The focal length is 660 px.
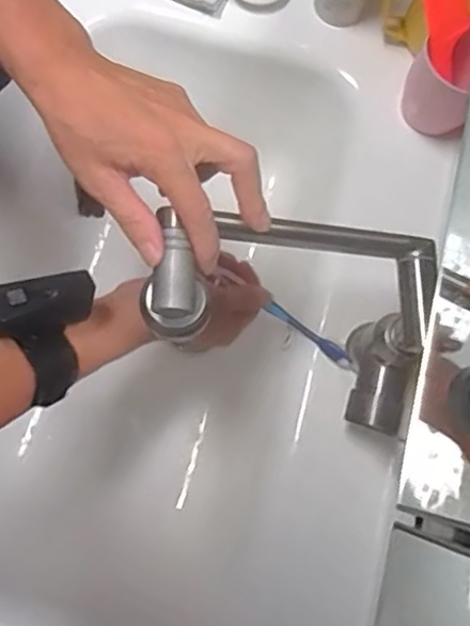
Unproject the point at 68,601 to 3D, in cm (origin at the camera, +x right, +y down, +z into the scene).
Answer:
(-13.1, 21.8, 55.6)

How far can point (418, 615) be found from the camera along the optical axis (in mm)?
646

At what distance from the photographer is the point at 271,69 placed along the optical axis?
657mm

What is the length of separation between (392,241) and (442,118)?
0.234 m

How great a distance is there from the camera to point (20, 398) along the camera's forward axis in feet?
1.452

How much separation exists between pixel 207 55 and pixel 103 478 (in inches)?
16.86

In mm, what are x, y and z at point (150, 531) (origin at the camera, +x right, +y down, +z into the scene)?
(-76, 183, 615)

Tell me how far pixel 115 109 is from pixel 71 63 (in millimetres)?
40

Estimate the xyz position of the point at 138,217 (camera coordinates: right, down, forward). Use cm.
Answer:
(-5.9, -5.9, 39.5)

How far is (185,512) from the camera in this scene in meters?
0.630

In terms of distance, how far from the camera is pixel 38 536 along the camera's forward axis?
58.6 centimetres

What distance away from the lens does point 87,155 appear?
1.250ft

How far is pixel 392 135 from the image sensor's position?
64.1cm

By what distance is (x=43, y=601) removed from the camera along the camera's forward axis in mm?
550

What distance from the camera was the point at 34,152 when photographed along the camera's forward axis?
1.996ft

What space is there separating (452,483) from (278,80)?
0.427 meters

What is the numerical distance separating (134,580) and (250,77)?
1.558ft

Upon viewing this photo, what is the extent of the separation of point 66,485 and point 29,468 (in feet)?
0.124
